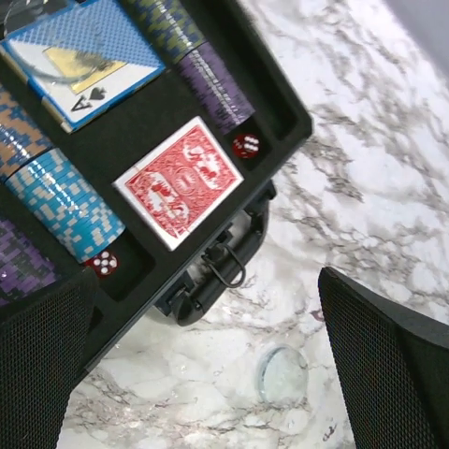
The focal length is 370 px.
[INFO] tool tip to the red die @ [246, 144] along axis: 8 inches
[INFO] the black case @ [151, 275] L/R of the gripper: Left
